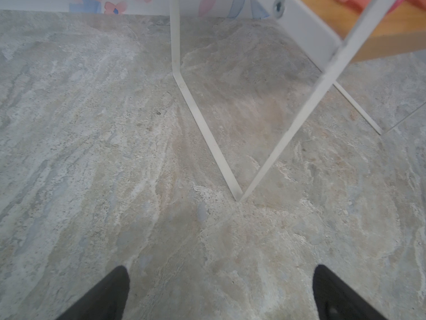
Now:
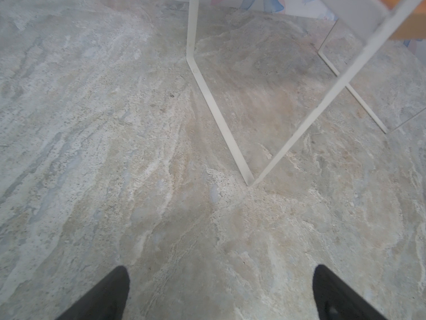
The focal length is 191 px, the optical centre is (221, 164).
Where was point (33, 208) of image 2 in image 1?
[19, 240]
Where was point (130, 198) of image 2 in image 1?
[116, 222]
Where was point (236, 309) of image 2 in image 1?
out of view
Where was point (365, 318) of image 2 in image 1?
on the gripper
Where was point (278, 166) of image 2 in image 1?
[268, 178]
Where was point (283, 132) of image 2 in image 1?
[273, 141]
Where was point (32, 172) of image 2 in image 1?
[19, 202]
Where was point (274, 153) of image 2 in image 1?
[262, 164]
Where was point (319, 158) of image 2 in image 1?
[310, 166]
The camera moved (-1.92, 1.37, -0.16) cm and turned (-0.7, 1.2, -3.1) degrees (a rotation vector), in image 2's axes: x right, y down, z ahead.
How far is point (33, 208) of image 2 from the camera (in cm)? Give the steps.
Match in image 1: (19, 240)
Lens distortion: small, but non-square pixels can throw off triangulation
Depth by eye ≈ 15.6 cm
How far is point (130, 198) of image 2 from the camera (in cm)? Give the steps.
Match in image 1: (116, 222)
Lens distortion: small
With the camera's turn undone = (116, 222) rotated by (0.7, -1.2, 3.1) degrees = (108, 214)
Disparity in x = 108 - 130 = -22 px
Pixels from centre = 108 - 221 = -113 px
Depth = (focal length * move right - pixels from centre * move ahead) / disparity = (191 * (-1.92) - (-113) * (-0.16)) / (-22) = (-366.72 - 18.08) / (-22) = -384.8 / (-22) = 17.5 cm
